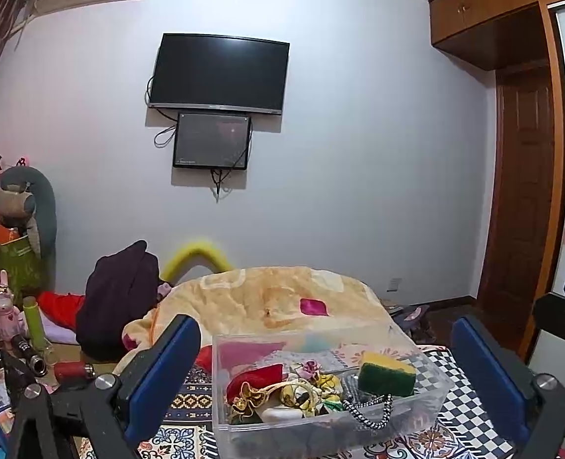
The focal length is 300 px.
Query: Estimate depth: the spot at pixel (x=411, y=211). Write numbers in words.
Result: one hundred ninety-three centimetres
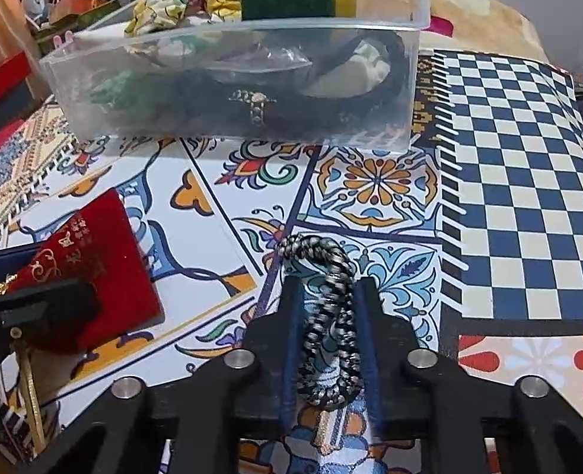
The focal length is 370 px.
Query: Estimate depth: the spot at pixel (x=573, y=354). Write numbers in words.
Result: ten centimetres
